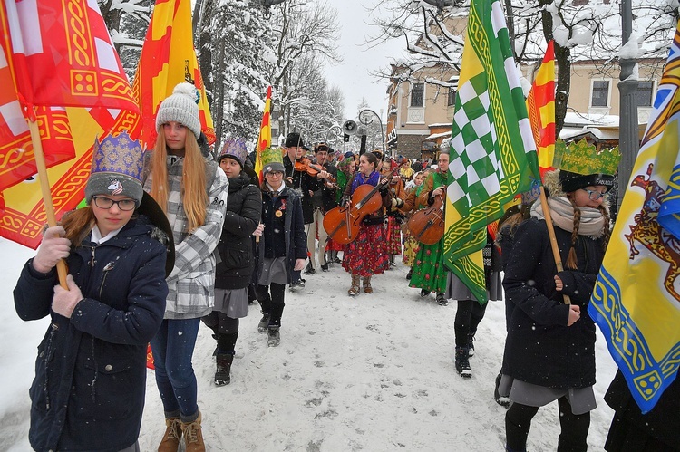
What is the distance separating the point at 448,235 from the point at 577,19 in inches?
452

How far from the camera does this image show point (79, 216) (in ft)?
5.84

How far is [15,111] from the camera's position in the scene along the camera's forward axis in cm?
179

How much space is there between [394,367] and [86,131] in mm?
3365

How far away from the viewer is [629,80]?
19.4 ft

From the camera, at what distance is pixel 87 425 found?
1669 mm

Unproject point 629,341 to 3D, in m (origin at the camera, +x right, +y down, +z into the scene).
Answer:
(1.16, 0.46, 1.62)

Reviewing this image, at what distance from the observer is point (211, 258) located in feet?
8.71

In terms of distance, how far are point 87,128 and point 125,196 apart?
0.98 metres

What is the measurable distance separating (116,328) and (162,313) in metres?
0.22

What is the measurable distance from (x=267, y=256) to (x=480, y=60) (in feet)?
10.0

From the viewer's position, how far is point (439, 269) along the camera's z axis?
20.0 ft

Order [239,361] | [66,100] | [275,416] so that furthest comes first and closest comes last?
1. [239,361]
2. [275,416]
3. [66,100]

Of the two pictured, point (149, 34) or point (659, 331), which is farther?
point (149, 34)

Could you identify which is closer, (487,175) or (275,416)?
(487,175)

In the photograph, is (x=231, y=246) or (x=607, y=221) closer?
(x=607, y=221)

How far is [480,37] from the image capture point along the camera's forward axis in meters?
2.53

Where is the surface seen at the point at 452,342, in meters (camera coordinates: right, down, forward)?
(1.35, 1.39, 4.83)

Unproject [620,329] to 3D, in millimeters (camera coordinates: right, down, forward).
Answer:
(1150, 424, 1660)

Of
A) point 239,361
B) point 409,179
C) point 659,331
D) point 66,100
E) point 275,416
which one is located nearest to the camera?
point 659,331

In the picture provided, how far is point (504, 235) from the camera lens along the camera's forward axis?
3.16 m

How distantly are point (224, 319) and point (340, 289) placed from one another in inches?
132

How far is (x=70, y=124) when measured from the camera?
2.32 meters
